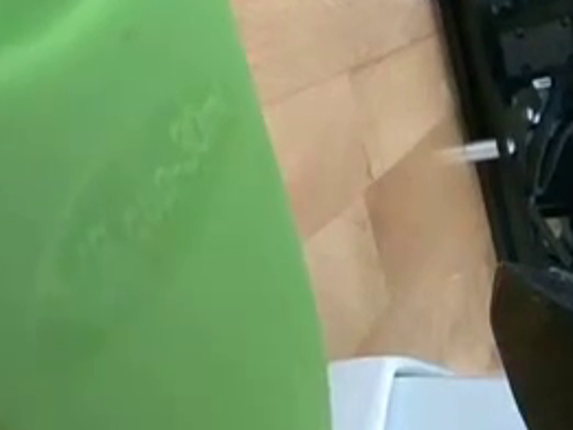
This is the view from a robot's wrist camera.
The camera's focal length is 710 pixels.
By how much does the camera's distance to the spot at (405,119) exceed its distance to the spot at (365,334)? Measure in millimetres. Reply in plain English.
About 77 mm.

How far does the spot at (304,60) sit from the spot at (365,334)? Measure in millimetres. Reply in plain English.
Around 102 mm, point to point.

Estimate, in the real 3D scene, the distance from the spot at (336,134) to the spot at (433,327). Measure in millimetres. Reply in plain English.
Looks like 125 mm.

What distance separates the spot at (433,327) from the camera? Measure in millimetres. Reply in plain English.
It's 344 mm away.

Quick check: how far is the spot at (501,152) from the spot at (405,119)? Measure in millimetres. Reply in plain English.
Close to 156 mm.

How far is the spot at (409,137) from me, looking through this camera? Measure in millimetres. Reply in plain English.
Roughly 349 mm from the viewpoint.

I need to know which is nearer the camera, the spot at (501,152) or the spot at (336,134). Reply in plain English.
The spot at (336,134), by the look of it.

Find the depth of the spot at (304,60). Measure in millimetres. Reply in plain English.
Maybe 247 mm.

